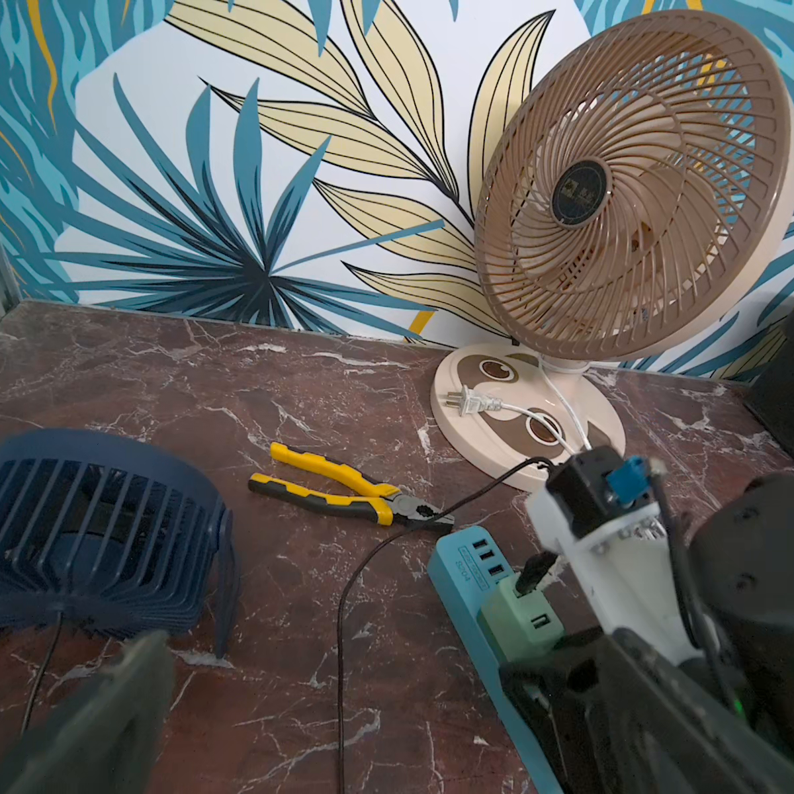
If you pull the green USB adapter at 519,615 toward the centre of the photo, on which side of it are you, left or right? Left
If a spotlight sweeping sideways lit the small dark blue desk fan at 72,529 first and then the light blue power strip at 463,570, which way was it moving, left or right? Right
Would it be wrong to deny that the light blue power strip at 463,570 is to the right of the small dark blue desk fan at 72,529, from the camera's perspective? Yes
Suppose a radar at the camera lens pinged once. Would the echo off the light blue power strip at 463,570 arrive after the echo off the small dark blue desk fan at 72,529? Yes
With pixel x increasing to the right, is the green USB adapter at 519,615's x-coordinate minus the image centre's x negative or positive? Positive
If the camera's far clipping plane were pulled steadily inward, which of the small dark blue desk fan at 72,529 or the light blue power strip at 463,570 would get clipped first? The light blue power strip
